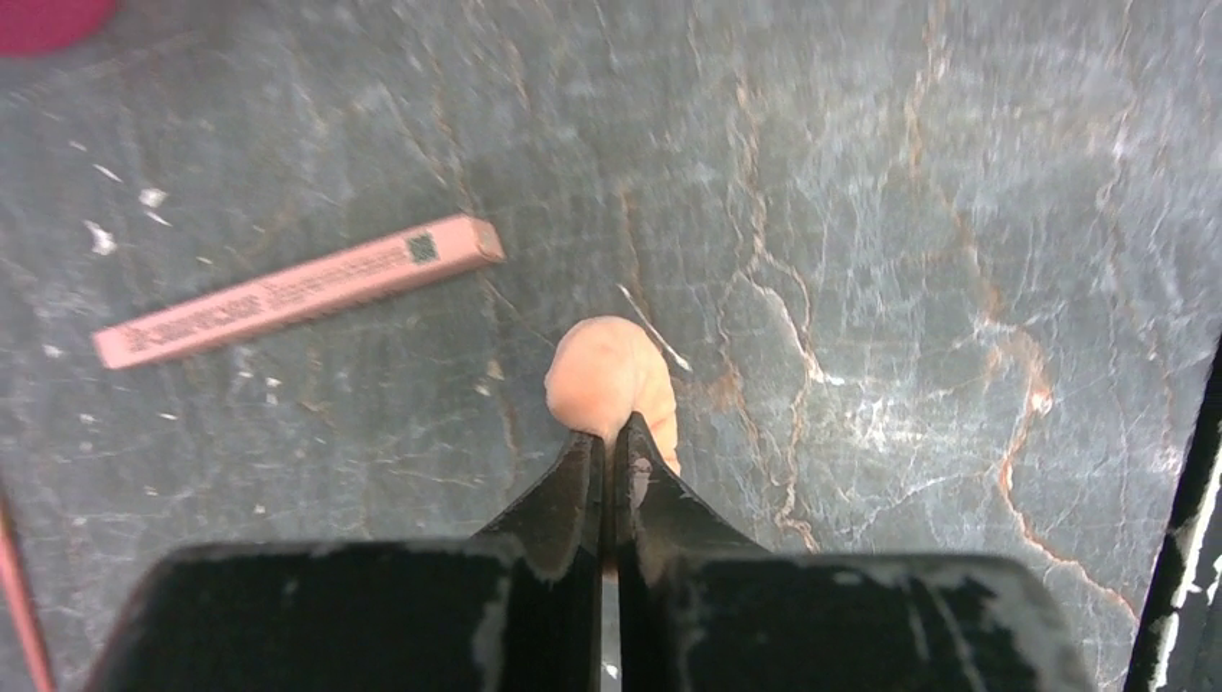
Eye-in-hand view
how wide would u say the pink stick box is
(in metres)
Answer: about 0.015 m
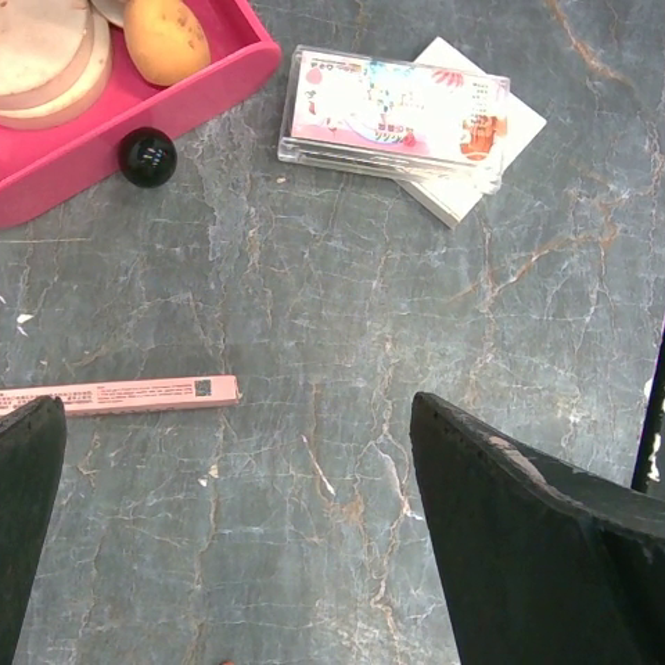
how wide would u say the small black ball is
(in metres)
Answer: about 0.029 m
